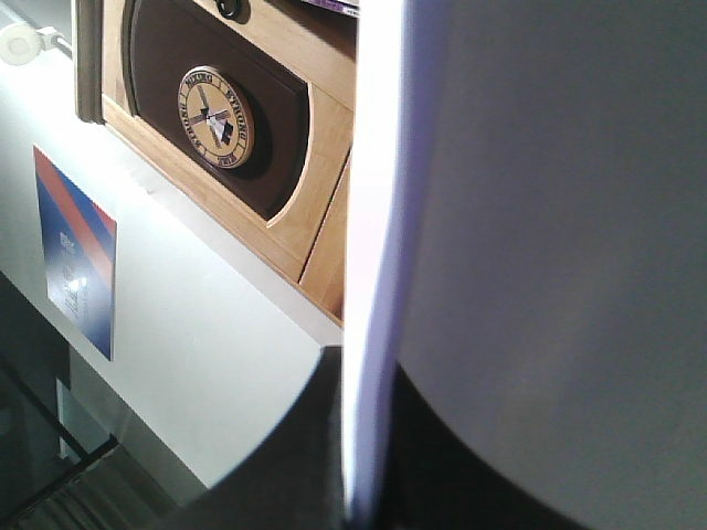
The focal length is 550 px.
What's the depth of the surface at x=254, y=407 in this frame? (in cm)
Approximately 122.2 cm.

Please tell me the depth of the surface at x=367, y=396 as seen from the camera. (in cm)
Roughly 9.7 cm from the viewpoint.

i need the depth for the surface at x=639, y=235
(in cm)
The surface at x=639, y=235 sits about 27.7 cm away.

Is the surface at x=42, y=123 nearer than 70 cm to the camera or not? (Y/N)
N

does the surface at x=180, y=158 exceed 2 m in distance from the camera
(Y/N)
N

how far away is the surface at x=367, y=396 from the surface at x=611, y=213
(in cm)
I'd say 21.7 cm.

